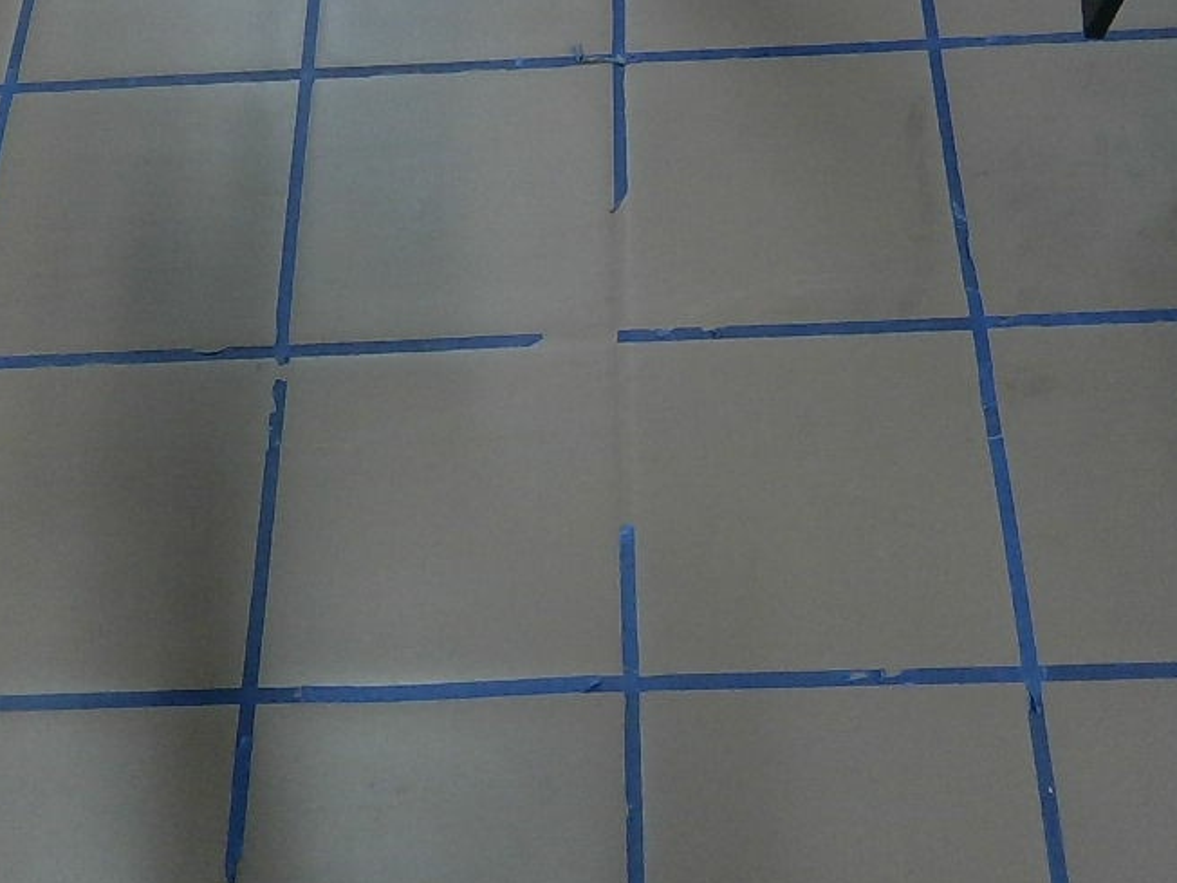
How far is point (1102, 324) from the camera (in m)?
0.867
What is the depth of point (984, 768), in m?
0.751
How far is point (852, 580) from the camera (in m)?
0.803
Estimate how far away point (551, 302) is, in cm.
90.0
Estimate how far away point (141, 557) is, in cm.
83.5
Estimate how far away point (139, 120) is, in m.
0.987
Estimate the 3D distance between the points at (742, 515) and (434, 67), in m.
0.431
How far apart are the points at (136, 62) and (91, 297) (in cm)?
21.0
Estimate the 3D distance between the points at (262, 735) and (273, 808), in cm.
4.4
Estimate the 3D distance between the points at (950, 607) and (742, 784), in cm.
17.2
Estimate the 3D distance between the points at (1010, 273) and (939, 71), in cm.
17.6
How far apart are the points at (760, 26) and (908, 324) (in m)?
0.277
